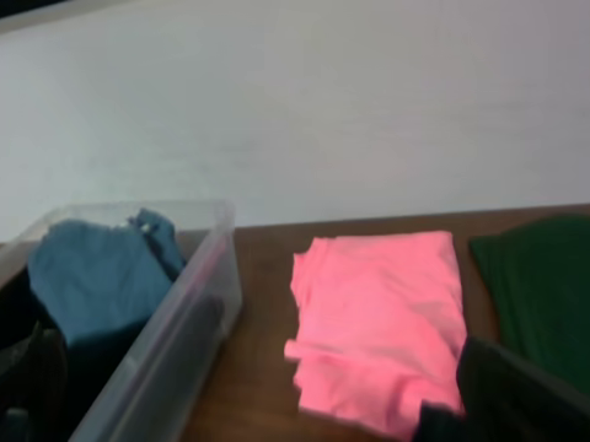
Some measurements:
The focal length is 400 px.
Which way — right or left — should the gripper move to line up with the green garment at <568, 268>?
Right.
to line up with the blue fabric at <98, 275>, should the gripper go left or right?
Left.
